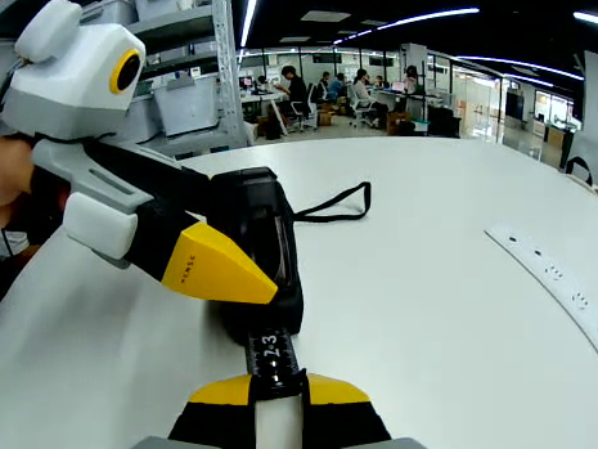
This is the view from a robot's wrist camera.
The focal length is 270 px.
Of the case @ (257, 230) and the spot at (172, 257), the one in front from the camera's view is the spot at (172, 257).
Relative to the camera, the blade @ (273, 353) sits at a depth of 12 cm.
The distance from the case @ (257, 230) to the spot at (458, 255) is 18 cm.
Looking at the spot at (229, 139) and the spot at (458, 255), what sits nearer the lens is the spot at (458, 255).
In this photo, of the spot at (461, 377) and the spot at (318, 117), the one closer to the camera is the spot at (461, 377).
